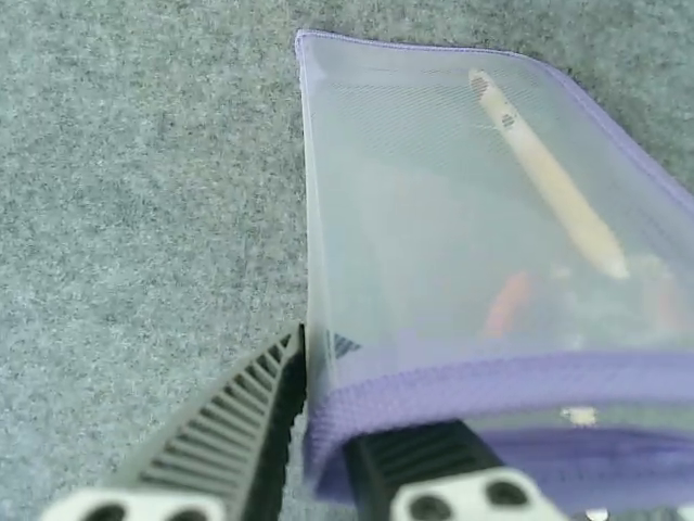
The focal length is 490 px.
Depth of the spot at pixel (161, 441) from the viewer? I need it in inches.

3.4 inches or so.

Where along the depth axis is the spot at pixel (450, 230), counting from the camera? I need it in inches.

Depth: 9.6 inches.

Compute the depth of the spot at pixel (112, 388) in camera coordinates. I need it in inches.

10.3 inches, roughly.

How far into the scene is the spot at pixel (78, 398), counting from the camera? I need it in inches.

It's roughly 10.2 inches from the lens.

